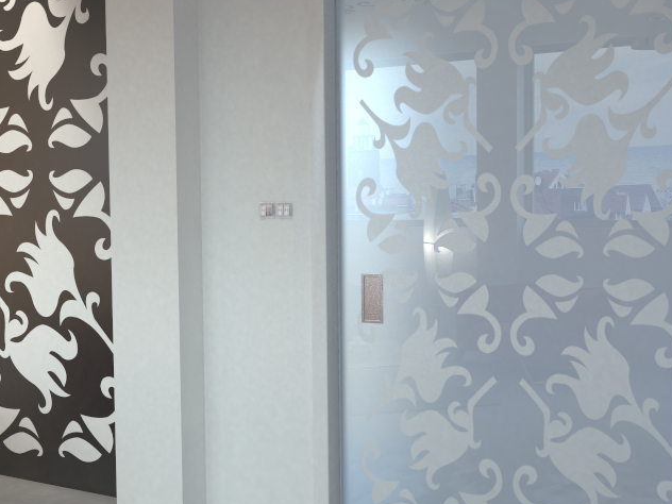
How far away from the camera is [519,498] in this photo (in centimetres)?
401

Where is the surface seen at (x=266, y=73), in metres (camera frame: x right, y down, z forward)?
(-0.32, -0.82, 4.31)

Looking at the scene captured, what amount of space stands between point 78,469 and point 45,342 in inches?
27.6

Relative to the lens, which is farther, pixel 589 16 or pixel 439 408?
pixel 439 408

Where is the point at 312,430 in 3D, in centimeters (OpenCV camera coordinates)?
(-11, 81, 432)

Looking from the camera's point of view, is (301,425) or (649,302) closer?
(649,302)

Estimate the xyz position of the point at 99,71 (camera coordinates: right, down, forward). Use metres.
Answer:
(-1.21, -0.92, 4.74)

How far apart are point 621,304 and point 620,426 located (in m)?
0.48

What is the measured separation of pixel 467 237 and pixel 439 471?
1026 mm

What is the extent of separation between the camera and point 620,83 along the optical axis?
12.2ft

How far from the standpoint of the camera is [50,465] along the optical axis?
5.05 m

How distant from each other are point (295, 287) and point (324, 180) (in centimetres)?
52

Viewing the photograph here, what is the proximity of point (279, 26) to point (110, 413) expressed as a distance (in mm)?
2159

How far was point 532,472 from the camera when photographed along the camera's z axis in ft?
13.1

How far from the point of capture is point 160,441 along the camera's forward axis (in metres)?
4.46

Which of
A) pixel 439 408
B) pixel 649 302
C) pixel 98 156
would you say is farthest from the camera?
pixel 98 156

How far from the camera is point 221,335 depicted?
451cm

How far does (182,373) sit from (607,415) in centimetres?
188

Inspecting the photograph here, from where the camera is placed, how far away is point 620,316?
3.79 meters

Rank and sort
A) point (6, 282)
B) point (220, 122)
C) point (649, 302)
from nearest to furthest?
point (649, 302)
point (220, 122)
point (6, 282)

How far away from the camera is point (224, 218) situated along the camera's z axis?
176 inches

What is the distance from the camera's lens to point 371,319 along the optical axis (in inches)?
168

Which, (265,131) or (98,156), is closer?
(265,131)
